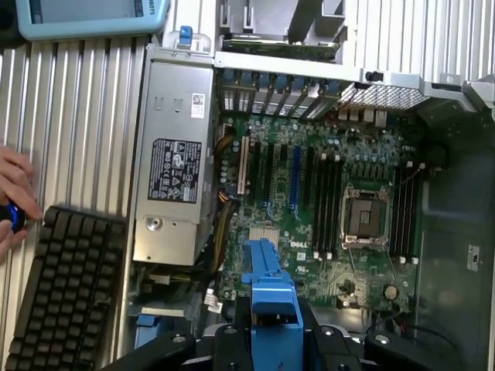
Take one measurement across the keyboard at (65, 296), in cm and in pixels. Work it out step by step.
True size: about 12.2 cm
Endpoints: (26, 286), (109, 307)
Size in pixels = sqrt((109 - 26)^2 + (307 - 286)^2) = 86 px
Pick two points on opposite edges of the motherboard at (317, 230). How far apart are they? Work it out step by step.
True size: about 28.6 cm
Endpoints: (315, 305), (322, 121)
Size in pixels = sqrt((322 - 315)^2 + (305 - 121)^2) = 184 px
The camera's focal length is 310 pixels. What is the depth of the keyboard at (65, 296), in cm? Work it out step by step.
Depth = focal length * true size / size in pixels = 310 * 12.2 / 86 = 44.0 cm
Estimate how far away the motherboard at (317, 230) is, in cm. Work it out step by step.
Depth = focal length * true size / size in pixels = 310 * 28.6 / 184 = 48.2 cm
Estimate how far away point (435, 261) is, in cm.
43.8
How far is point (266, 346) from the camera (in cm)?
10.2
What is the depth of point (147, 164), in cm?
31.4
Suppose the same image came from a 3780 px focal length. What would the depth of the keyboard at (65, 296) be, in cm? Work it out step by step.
Depth = focal length * true size / size in pixels = 3780 * 12.2 / 86 = 536.2 cm
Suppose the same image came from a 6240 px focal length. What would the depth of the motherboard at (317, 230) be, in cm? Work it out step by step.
Depth = focal length * true size / size in pixels = 6240 * 28.6 / 184 = 969.9 cm
